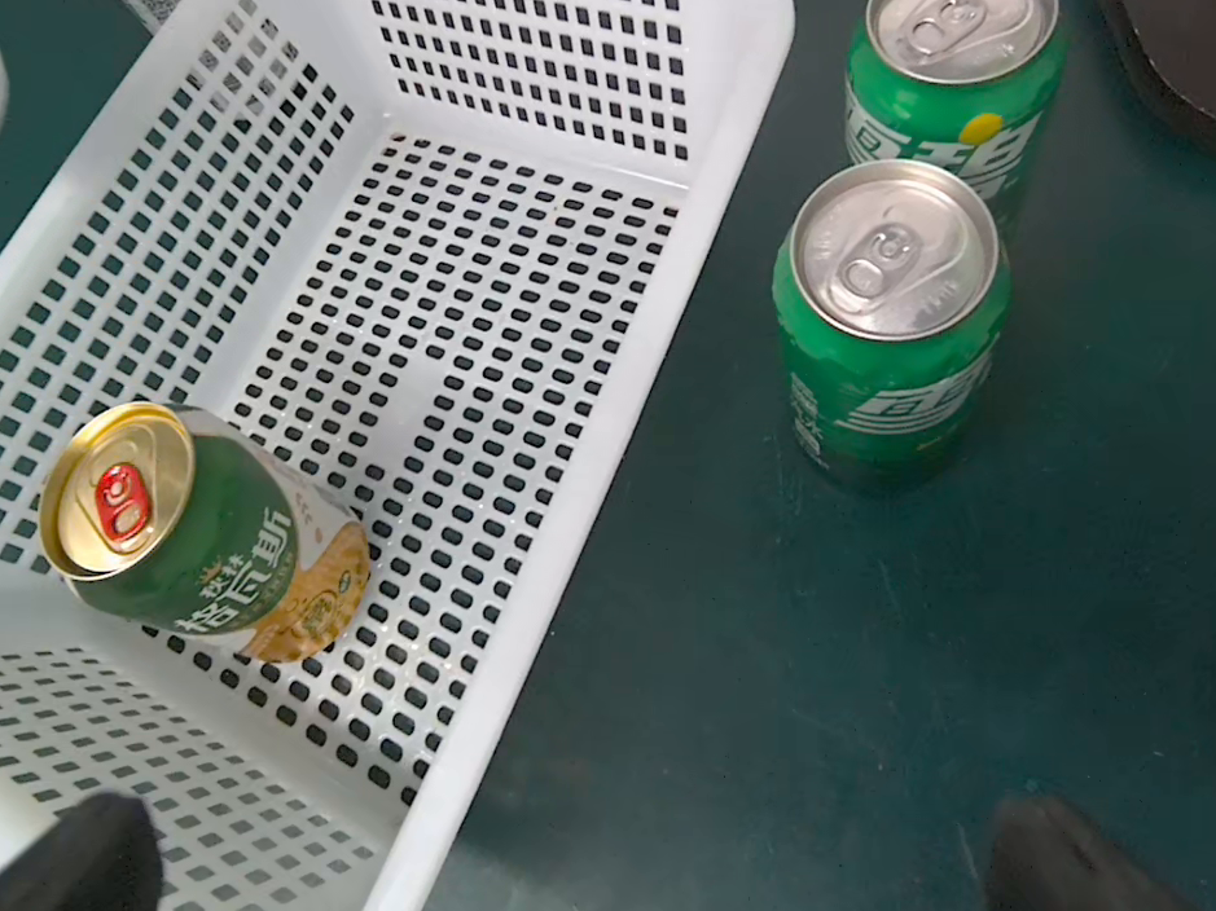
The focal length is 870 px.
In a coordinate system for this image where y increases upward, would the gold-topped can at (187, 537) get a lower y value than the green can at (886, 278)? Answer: yes
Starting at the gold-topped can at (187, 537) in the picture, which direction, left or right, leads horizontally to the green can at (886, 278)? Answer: right
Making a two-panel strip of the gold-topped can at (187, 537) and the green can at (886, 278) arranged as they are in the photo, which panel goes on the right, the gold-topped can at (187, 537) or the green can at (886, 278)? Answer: the green can
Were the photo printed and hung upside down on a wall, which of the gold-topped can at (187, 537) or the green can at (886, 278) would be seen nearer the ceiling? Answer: the gold-topped can
